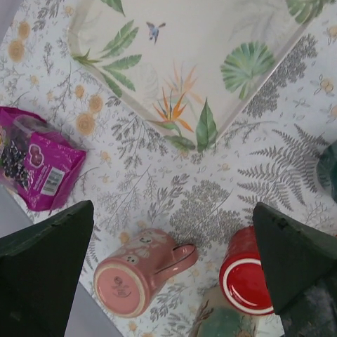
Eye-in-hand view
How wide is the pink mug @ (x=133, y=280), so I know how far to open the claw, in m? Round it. 0.08
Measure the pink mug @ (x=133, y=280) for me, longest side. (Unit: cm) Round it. 14
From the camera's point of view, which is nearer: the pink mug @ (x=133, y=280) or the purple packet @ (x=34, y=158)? pink mug
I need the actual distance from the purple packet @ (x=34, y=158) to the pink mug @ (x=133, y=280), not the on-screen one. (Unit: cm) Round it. 26
